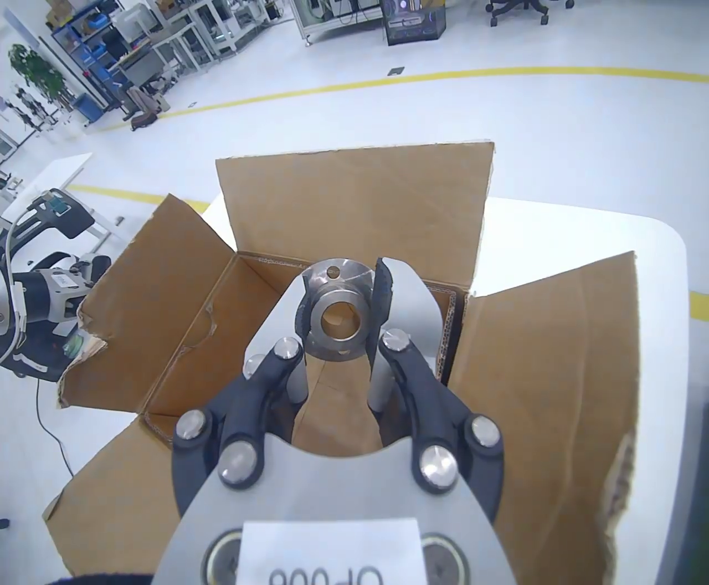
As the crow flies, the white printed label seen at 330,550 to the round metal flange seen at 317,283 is 9.3 centimeters.
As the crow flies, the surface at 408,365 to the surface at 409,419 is 1.6 centimeters.
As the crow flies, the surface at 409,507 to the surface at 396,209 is 21.9 centimeters.
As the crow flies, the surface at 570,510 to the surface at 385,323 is 11.7 centimeters.
